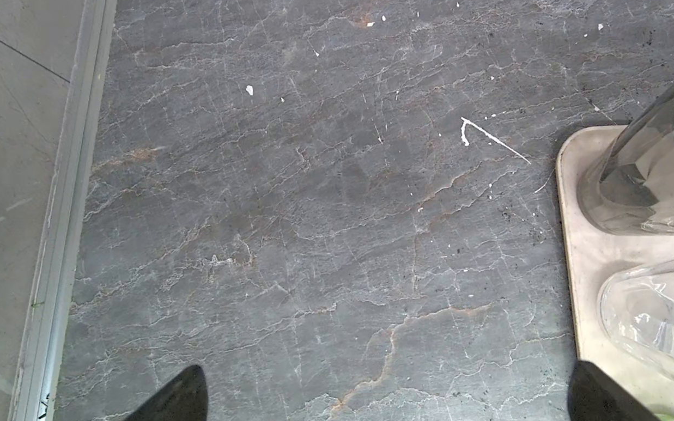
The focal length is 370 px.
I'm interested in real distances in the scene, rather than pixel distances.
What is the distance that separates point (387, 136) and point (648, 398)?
0.893 ft

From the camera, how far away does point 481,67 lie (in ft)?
1.027

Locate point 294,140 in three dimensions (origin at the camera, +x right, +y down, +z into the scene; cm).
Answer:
(-3.6, -6.1, 33.9)

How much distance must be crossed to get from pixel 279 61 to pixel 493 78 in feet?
0.666

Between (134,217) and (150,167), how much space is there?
1.74 inches

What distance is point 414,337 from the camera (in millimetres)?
289

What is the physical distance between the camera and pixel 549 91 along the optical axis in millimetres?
297

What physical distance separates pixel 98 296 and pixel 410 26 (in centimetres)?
35.7

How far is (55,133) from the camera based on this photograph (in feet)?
1.452

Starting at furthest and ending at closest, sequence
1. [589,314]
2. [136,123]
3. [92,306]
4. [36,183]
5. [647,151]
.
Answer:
[36,183]
[136,123]
[92,306]
[589,314]
[647,151]

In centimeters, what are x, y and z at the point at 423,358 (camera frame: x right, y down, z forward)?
(6.9, 10.6, 28.6)

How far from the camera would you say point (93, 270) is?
0.358m

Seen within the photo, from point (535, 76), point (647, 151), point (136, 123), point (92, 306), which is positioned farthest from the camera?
point (136, 123)

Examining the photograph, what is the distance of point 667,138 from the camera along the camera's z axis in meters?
0.152

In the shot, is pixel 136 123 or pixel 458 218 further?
pixel 136 123

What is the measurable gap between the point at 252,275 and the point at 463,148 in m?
0.207

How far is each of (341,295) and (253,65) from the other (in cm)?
22.0

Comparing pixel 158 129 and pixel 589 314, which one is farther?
pixel 158 129

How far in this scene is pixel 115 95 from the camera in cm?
38.7

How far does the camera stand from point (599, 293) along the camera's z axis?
0.262 m

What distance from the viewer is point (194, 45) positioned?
37.9 centimetres

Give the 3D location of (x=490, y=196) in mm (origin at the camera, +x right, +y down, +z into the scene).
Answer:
(131, -12, 294)

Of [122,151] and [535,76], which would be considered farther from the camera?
[122,151]
